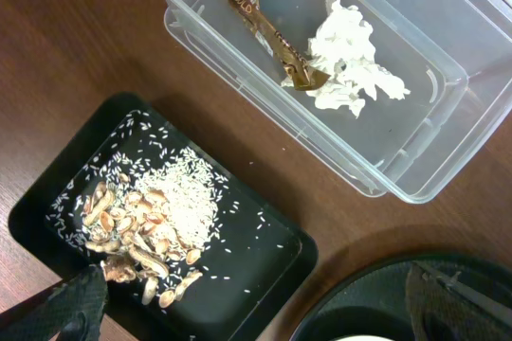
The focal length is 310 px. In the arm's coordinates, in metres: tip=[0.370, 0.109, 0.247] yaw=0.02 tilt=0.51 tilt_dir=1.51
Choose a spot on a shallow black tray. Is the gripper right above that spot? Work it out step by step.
Shallow black tray: at (221, 313)
Where the gripper would land: (247, 214)
Gap right in the picture ≈ -0.027 m
Gap up in the picture ≈ -0.110 m
Picture right, in the arm's axes = (cos(yaw), sin(yaw)) = (cos(0.02), sin(0.02)) = (1.000, 0.020)
Picture up, in the arm's axes = (-sin(yaw), cos(yaw)) = (-0.020, 1.000)
Move = gap right × picture right + gap up × picture up = -0.027 × (1.000, 0.020) + (-0.110) × (-0.020, 1.000) = (-0.025, -0.111) m
Target = tip + move = (0.370, 0.109) + (-0.025, -0.111) = (0.345, -0.002) m
Length of the move = √((-0.025)² + (-0.111)²) = 0.114 m
Lined up (within 0.02 m)? 0.114 ≥ 0.02, so no
